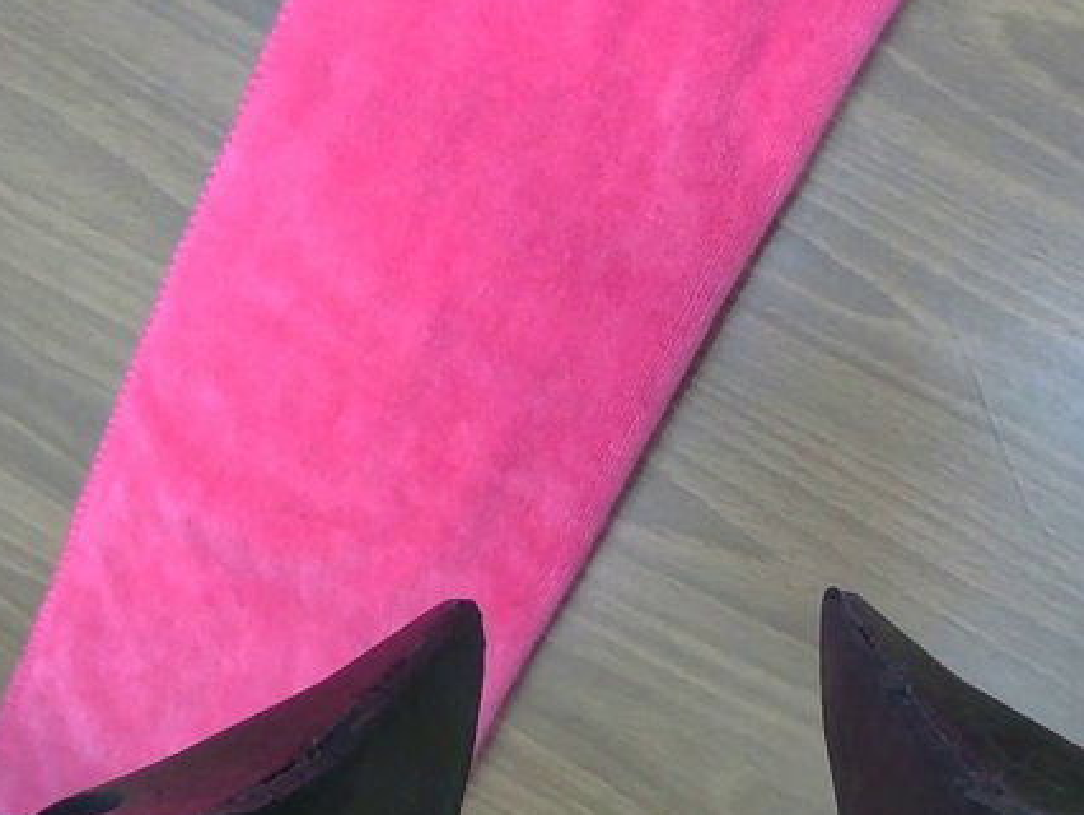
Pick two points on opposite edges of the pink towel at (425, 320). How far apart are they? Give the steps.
Real size: about 14.9 cm
Opposite edges: (204, 195), (644, 445)
Apparent size = sqrt((644 - 204)^2 + (445 - 195)^2) = 506 px
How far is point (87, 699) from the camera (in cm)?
33.0
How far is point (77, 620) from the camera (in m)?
0.325
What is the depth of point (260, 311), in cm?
29.0
